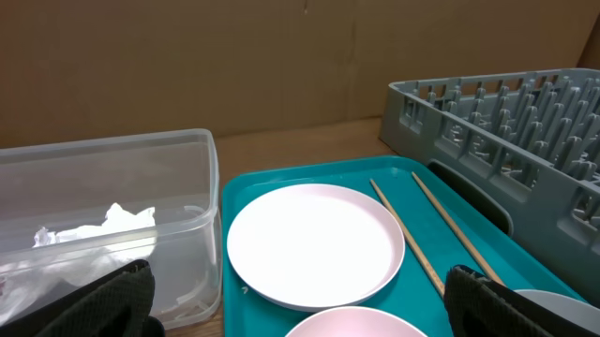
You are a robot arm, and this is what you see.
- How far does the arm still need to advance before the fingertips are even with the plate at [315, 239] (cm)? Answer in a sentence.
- The plate at [315, 239] lies ahead of the gripper tips, along the gripper axis, by 20.4 centimeters.
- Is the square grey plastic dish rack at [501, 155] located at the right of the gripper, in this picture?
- Yes
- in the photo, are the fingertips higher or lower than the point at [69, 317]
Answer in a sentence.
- In the photo, the fingertips appear higher than the point at [69, 317].
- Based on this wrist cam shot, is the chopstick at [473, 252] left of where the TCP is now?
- No
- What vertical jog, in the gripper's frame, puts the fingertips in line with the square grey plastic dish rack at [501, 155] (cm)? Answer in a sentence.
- For the arm to point straight at the square grey plastic dish rack at [501, 155], its up/down shift in the end effector's frame is 6.6 centimeters down.
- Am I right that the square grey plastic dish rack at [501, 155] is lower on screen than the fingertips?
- No.
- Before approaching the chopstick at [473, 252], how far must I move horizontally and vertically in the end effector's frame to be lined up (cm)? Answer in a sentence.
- Aligning the claw with the chopstick at [473, 252] in the tool frame takes 18.5 centimeters to the right and 14.9 centimeters down.
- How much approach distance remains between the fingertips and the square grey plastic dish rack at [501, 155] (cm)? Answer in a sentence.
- The square grey plastic dish rack at [501, 155] lies ahead of the gripper tips, along the gripper axis, by 24.8 centimeters.
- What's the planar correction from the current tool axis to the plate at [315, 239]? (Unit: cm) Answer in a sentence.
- The alignment correction needed for the plate at [315, 239] in gripper coordinates is 1.7 centimeters to the right and 15.0 centimeters down.
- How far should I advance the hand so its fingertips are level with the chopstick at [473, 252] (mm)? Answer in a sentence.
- The remaining forward travel before the fingers are even with the chopstick at [473, 252] is 180 millimeters.
